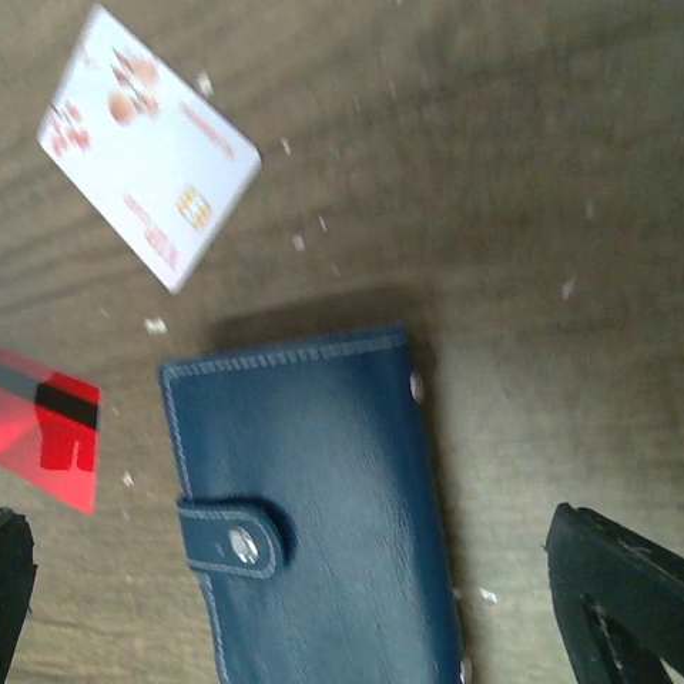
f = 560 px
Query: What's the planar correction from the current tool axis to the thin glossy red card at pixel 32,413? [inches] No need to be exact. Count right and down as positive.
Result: (-4, 2)
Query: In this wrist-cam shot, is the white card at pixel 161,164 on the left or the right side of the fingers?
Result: left
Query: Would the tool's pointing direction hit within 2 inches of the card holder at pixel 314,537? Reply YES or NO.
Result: YES
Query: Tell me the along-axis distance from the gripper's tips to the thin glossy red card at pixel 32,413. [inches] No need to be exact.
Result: 5
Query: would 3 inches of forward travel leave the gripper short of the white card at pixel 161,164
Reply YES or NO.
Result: YES
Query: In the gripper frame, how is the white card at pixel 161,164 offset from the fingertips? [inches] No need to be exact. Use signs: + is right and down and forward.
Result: (-2, -2, 5)
